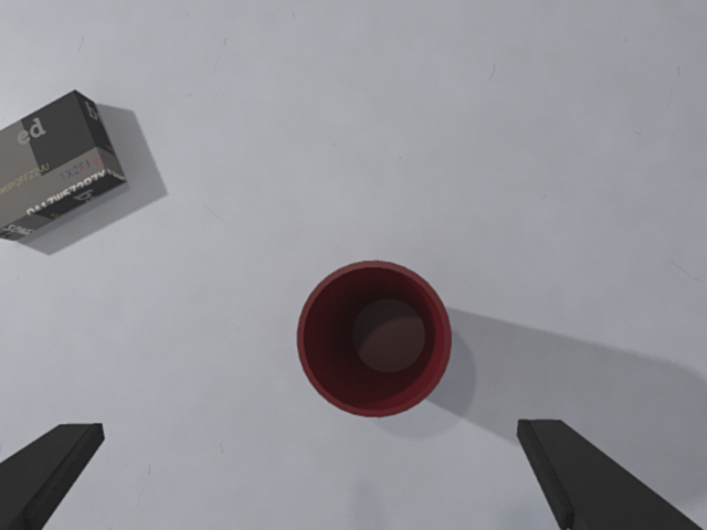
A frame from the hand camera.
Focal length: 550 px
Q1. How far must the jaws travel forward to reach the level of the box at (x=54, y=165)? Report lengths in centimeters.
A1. 23.7 centimetres

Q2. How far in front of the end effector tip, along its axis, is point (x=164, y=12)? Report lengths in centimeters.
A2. 29.4 centimetres

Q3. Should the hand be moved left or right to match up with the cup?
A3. right

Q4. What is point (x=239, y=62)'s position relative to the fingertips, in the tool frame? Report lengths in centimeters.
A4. 6.3 centimetres left, 8.4 centimetres up, 27.1 centimetres forward

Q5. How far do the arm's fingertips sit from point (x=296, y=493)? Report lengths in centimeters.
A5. 21.8 centimetres

